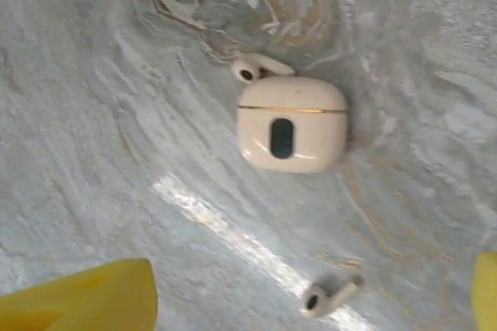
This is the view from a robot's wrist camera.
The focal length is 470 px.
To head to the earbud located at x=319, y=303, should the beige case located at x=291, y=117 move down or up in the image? down
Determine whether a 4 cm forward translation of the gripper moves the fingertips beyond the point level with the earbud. no
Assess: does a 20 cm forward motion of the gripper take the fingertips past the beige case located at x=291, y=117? yes
